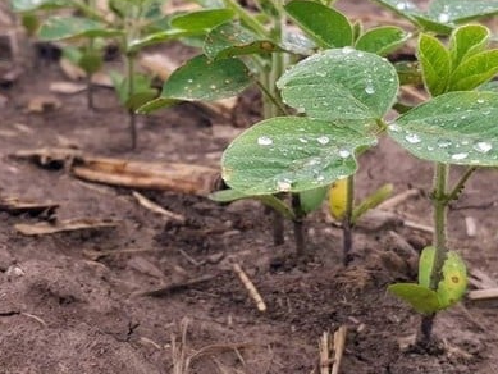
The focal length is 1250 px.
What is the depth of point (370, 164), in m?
0.764
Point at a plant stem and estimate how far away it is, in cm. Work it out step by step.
Pixel: (437, 245)
Opposite edges: (426, 347), (444, 164)
Size in the image = sqrt((444 - 426)**2 + (347 - 164)**2) = 184 px
Physical size ~ 7.5 cm
Depth = focal length * physical size / size in the image = 1250 * 7.5 / 184 = 51.0 cm
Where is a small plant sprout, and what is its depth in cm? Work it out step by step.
Pixel: (465, 145)
Opposite edges: (426, 347), (485, 27)
Size in the image = sqrt((485 - 426)**2 + (347 - 27)**2) = 325 px
Physical size ~ 12.0 cm
Depth = focal length * physical size / size in the image = 1250 * 12.0 / 325 = 46.2 cm
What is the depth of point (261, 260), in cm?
61.4
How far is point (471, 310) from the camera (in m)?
0.582
